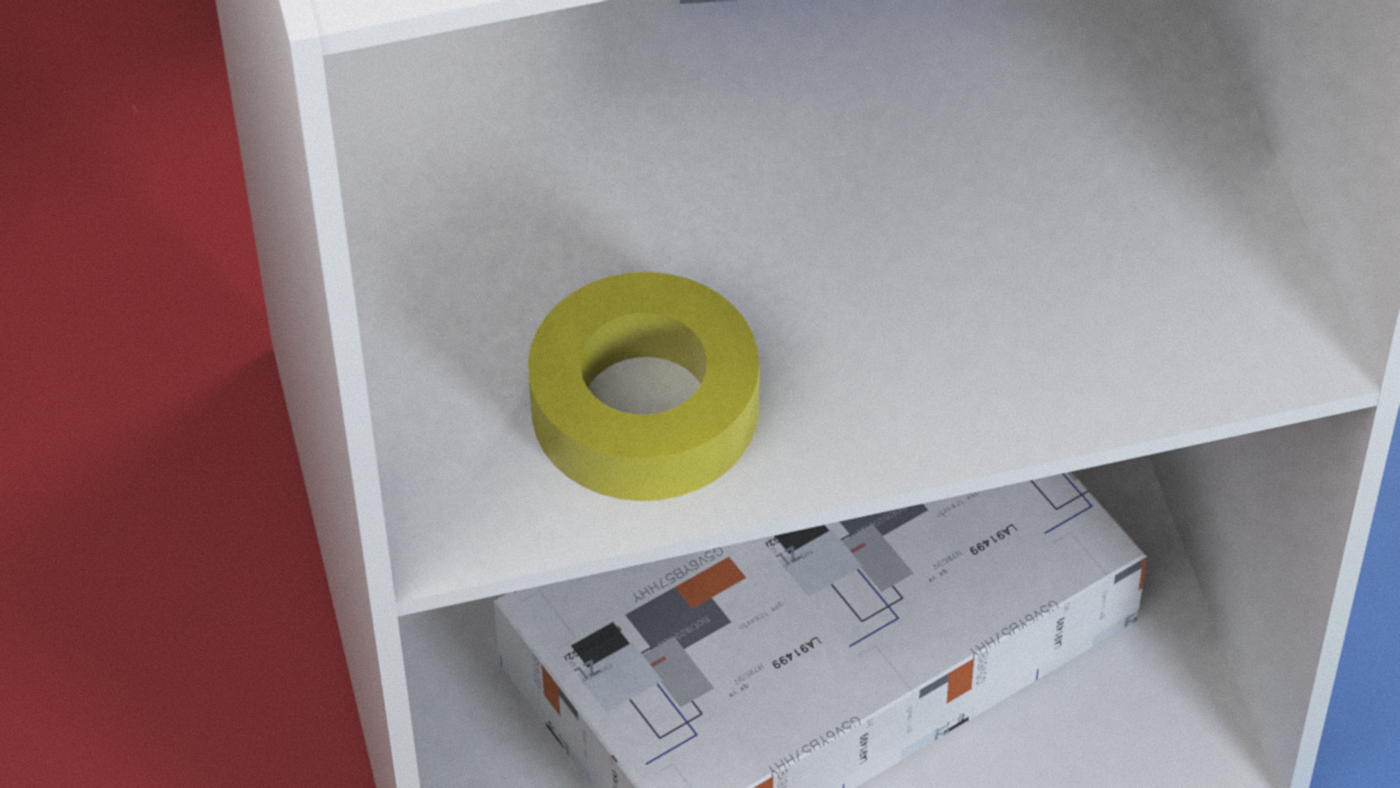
Operator: distance camera the box at pixel column 819, row 639
Robot: 1152 mm
Operator: Let me check the distance from the box at pixel column 819, row 639 to the surface at column 737, row 6.
Robot: 201 mm
Operator: Measured from the camera, is the surface at column 843, row 350 farther than the surface at column 1257, row 694? Return a boolean.
Robot: false
Operator: How far is the surface at column 843, row 350 from the surface at column 625, row 229?
Robot: 70 mm
Operator: I'd like the distance from the camera to the surface at column 748, row 67.
Robot: 1055 mm
Operator: Compute the depth of the surface at column 950, row 194 in camera coordinates.
Robot: 1028 mm
Operator: Tell me the distance between the camera and the surface at column 737, row 6.
Robot: 1068 mm
